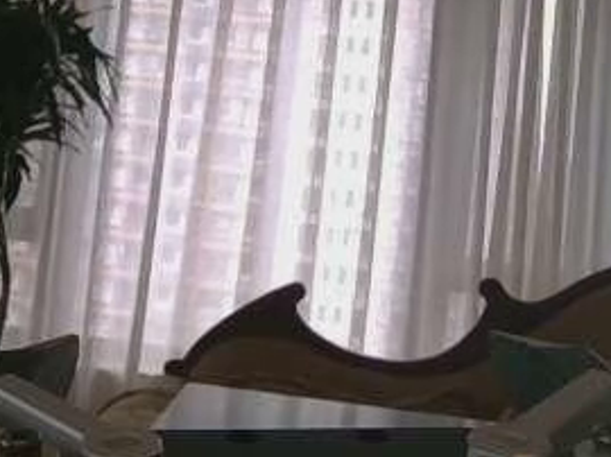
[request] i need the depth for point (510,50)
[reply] It's about 3094 mm away.
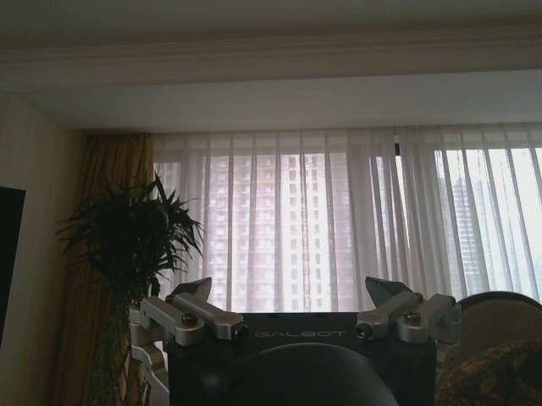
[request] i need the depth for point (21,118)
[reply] It's about 1957 mm away.
